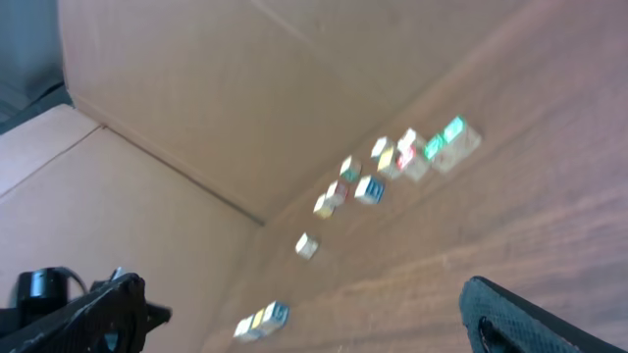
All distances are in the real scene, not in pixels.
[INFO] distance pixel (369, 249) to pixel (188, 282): 77 cm.
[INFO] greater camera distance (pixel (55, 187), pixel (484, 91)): Pixel (55, 187).
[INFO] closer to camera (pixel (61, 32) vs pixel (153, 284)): Pixel (61, 32).
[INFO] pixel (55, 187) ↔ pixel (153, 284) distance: 41 cm.
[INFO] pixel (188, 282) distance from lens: 101 cm.
